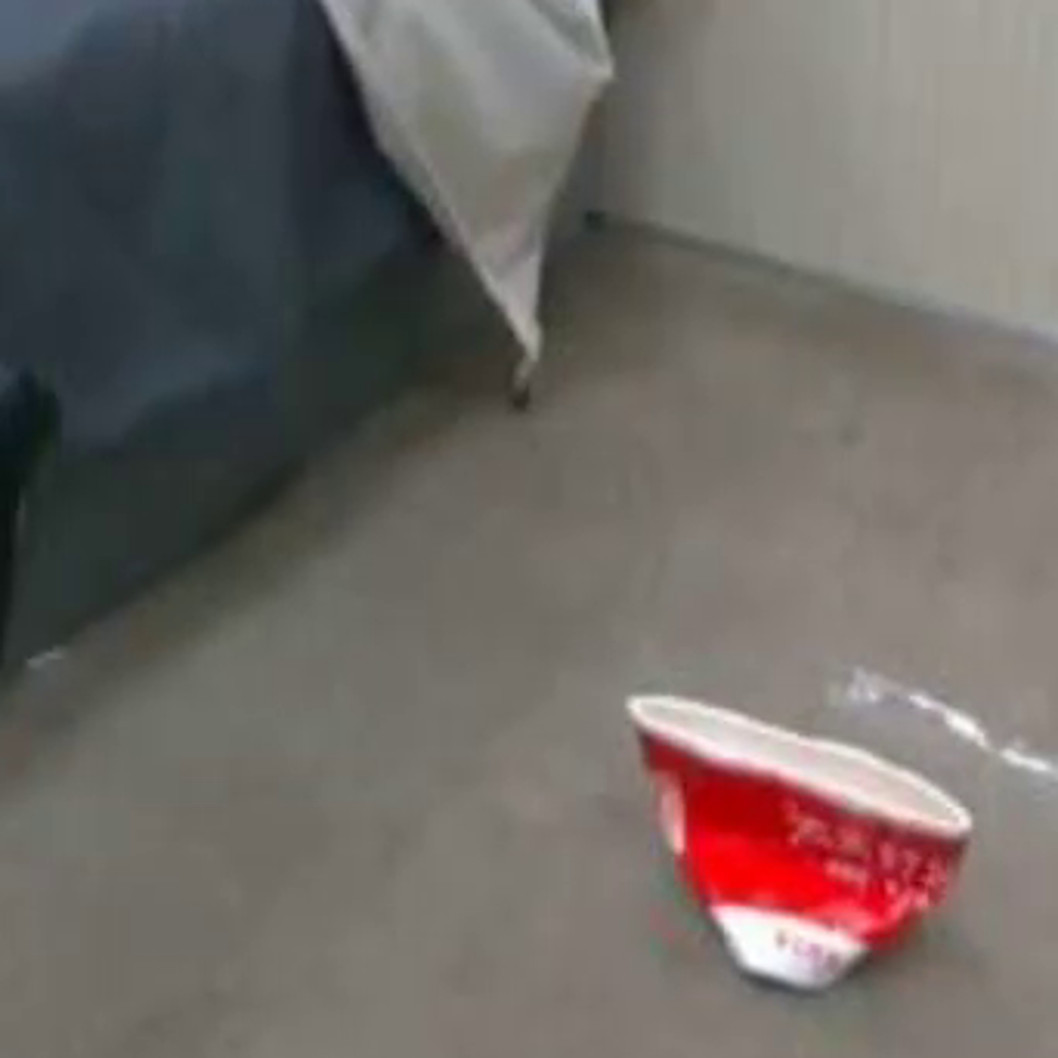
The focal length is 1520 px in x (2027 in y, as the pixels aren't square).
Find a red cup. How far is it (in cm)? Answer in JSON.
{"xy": [818, 846], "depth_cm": 69.2}
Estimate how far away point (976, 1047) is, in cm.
67.5
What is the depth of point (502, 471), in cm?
105.5
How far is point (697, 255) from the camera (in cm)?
131.8
